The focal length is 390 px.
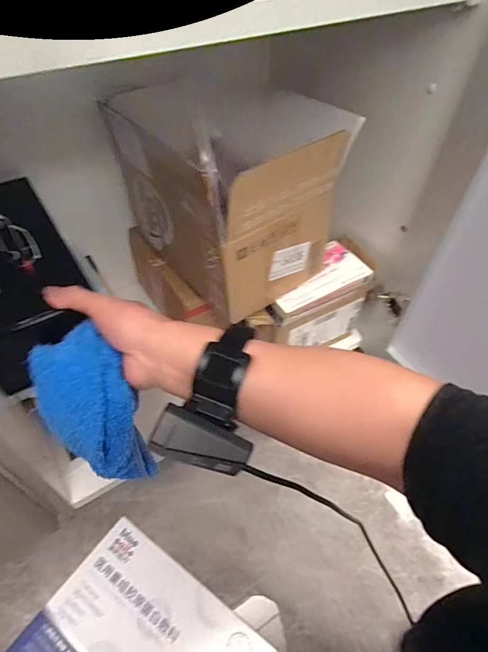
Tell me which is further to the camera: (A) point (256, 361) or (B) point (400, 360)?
(B) point (400, 360)

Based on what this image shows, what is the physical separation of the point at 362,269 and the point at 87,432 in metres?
0.379

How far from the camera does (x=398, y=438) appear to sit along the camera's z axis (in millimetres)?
243

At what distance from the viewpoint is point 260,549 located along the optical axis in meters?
0.580

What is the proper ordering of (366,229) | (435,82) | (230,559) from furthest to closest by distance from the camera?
(230,559), (366,229), (435,82)

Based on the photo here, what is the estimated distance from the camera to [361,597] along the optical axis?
540 millimetres

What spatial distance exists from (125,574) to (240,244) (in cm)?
31.4

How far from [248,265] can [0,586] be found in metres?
0.542

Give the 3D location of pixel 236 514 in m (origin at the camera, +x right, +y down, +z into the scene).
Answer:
(-0.011, 0.289, 0.605)

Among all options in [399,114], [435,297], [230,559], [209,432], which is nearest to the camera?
[209,432]

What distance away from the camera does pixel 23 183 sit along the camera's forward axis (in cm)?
46.2

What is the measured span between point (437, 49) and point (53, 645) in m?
0.597

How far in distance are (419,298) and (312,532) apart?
37.6cm

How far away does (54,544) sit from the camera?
0.563 metres

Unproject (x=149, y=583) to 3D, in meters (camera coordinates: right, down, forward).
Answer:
(-0.081, 0.220, 0.336)

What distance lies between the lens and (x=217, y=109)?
450mm

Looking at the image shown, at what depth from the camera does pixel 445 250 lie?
0.426 meters

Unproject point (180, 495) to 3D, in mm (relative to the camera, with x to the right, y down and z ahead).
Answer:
(-100, 266, 621)

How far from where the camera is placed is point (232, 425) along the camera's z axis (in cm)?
28.8

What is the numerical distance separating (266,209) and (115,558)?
345 mm

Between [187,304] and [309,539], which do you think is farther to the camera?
[309,539]

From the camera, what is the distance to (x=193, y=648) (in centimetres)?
30.8

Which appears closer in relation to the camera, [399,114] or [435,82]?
[435,82]
